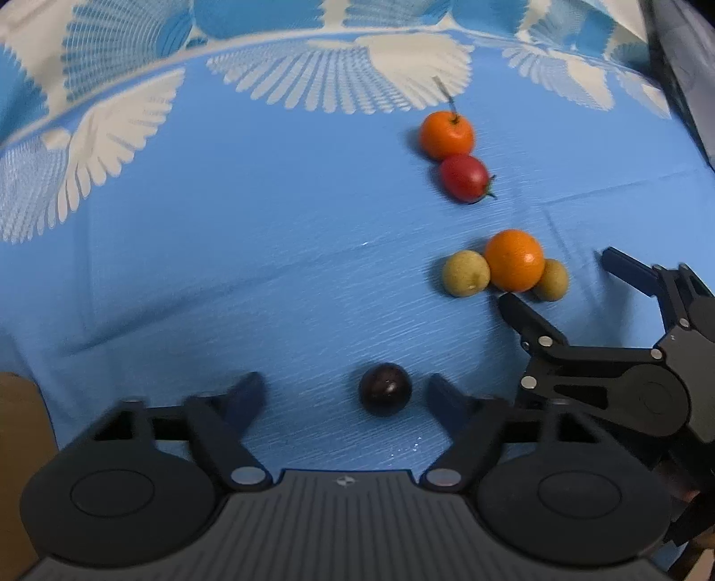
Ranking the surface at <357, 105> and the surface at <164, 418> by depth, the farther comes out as the surface at <357, 105>.
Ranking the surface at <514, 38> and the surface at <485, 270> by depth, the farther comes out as the surface at <514, 38>.
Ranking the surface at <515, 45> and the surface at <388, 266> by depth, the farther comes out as the surface at <515, 45>.
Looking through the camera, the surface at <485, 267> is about 16.9 cm away.
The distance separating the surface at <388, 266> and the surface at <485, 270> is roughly 5.3 cm.
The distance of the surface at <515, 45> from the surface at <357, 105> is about 29.6 cm.
